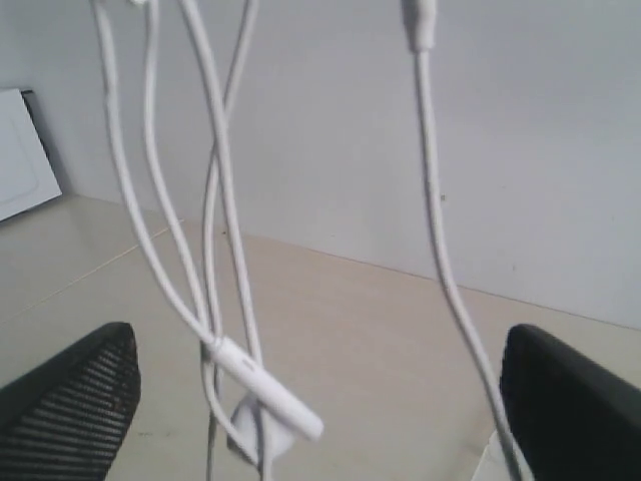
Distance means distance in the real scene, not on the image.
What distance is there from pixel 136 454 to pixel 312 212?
0.39 m

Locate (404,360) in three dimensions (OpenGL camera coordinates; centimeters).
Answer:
(9.2, -15.0, -53.4)

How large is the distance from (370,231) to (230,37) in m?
0.33

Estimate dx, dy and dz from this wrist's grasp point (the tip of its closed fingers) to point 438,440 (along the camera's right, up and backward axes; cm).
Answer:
(10.4, -16.1, -32.1)

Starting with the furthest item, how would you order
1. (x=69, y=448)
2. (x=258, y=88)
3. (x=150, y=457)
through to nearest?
(x=258, y=88) → (x=150, y=457) → (x=69, y=448)

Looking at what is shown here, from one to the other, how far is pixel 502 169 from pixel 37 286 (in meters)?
0.71

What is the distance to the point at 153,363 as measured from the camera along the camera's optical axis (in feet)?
1.92

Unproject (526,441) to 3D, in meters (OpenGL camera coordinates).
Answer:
(0.045, -0.048, -0.109)

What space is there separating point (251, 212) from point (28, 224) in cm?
53.2

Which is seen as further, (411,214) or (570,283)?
(411,214)

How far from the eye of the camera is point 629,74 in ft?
1.37

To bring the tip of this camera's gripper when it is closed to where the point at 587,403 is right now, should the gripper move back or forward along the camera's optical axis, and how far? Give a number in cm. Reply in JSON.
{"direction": "back", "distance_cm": 3.3}

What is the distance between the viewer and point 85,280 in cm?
78.9

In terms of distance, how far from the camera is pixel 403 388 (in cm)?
50.0

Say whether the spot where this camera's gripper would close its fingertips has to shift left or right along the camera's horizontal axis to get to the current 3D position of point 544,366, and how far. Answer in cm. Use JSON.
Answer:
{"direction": "right", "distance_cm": 4.4}

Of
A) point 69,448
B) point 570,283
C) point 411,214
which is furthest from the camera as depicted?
point 411,214

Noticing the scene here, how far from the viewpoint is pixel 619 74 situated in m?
0.42

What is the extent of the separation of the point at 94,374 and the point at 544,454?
92 millimetres

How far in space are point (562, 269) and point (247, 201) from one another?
47.9 centimetres

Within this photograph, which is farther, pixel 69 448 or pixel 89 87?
pixel 89 87

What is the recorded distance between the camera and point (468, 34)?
0.48m

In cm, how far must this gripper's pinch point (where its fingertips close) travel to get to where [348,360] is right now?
44.3

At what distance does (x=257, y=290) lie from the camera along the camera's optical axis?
2.275ft

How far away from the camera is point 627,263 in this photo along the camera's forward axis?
49.3 centimetres

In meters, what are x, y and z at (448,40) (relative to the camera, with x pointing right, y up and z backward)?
(0.130, 0.181, -0.498)

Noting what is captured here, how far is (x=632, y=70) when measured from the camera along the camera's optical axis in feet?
1.36

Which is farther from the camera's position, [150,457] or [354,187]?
[354,187]
